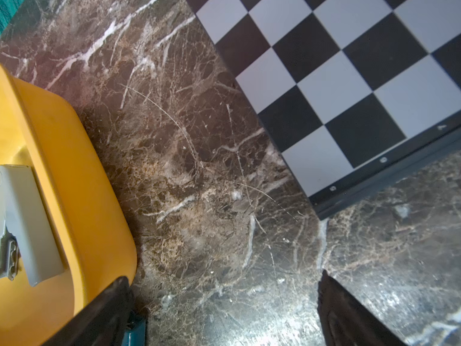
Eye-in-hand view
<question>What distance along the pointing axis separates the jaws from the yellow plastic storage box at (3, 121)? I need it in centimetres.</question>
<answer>16.2 centimetres</answer>
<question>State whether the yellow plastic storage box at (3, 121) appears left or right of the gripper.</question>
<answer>Left</answer>
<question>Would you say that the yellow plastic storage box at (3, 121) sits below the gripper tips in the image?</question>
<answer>No</answer>
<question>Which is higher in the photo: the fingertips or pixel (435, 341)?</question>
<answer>The fingertips</answer>
